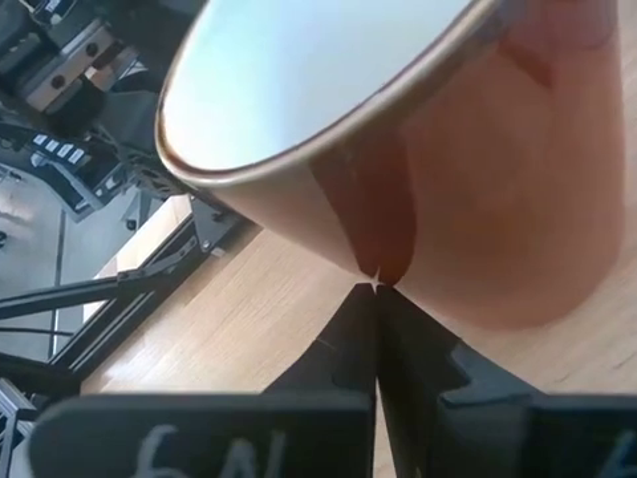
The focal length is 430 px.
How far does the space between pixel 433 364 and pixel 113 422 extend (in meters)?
0.048

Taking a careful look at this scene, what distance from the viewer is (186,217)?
0.647 meters

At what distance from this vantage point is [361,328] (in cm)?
8.1

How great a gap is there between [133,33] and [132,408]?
20.4cm

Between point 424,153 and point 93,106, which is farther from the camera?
point 93,106

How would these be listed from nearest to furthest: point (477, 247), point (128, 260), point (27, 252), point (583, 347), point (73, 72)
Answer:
point (477, 247) < point (583, 347) < point (73, 72) < point (128, 260) < point (27, 252)

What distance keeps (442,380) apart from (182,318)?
515mm

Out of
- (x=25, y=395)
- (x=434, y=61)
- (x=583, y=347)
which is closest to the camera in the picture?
(x=434, y=61)

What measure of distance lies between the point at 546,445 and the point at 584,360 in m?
0.104

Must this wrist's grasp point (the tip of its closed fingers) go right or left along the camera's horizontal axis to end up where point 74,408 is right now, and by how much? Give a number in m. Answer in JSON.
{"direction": "left", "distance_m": 0.034}

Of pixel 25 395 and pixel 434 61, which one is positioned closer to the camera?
pixel 434 61

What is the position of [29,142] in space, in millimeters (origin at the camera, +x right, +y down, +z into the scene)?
(-1173, -392, 1789)

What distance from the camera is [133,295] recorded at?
1.951ft

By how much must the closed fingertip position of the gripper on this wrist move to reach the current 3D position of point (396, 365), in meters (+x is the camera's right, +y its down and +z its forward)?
(0.000, 0.005, -0.027)

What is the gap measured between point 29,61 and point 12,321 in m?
0.505

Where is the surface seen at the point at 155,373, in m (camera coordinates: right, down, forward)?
(-0.193, 0.161, 0.519)

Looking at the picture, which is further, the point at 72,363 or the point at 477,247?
the point at 72,363

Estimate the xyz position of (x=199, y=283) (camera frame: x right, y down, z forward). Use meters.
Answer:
(-0.148, 0.056, 0.546)

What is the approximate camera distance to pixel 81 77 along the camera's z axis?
7.64 inches

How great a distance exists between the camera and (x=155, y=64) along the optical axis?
21.0 centimetres

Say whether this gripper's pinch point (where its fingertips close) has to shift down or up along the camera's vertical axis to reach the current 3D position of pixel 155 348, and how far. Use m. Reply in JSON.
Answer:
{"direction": "down", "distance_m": 0.118}

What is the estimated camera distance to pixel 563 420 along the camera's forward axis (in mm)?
35

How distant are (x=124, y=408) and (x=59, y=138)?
0.681ft

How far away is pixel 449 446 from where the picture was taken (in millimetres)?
58

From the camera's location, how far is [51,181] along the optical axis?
2282 millimetres

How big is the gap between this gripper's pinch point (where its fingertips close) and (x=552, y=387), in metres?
0.062

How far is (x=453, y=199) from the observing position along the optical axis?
0.083 meters
